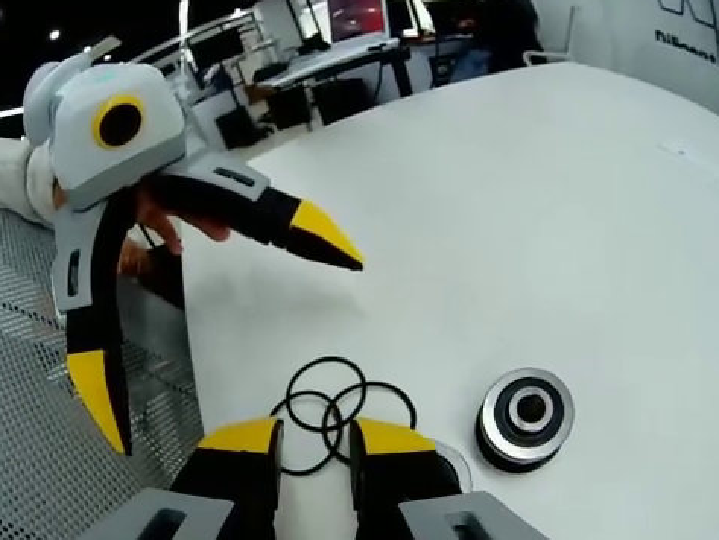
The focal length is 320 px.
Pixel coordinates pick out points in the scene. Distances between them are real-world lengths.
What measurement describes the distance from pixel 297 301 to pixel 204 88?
146.43 inches

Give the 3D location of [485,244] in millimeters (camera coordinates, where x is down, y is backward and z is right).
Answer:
(-17, -213, 89)

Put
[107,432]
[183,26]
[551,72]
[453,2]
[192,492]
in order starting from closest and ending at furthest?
1. [192,492]
2. [107,432]
3. [551,72]
4. [453,2]
5. [183,26]

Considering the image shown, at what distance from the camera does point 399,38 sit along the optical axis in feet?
1.61

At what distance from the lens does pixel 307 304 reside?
0.21m

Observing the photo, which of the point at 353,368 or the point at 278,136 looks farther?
the point at 278,136

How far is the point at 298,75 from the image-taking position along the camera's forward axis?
491mm

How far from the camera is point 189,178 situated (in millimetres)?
157

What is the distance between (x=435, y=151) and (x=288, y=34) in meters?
4.66

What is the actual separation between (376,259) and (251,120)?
3387mm

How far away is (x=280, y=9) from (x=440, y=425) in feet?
16.73

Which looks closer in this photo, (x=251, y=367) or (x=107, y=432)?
(x=107, y=432)

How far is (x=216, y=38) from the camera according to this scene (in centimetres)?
241.3

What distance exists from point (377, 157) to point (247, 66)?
3712 millimetres

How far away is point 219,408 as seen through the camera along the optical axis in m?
0.16

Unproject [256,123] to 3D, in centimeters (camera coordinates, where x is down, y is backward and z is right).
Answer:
(-156.4, -304.8, -107.0)

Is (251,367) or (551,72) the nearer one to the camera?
(251,367)

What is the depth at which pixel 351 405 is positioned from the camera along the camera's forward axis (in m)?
0.15

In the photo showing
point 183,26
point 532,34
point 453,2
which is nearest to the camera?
point 532,34

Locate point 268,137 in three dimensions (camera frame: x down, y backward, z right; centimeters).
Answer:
(-140.4, -309.7, -93.8)

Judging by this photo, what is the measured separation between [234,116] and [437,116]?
3184 millimetres

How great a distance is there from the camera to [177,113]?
13.1cm

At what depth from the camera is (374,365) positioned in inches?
6.46
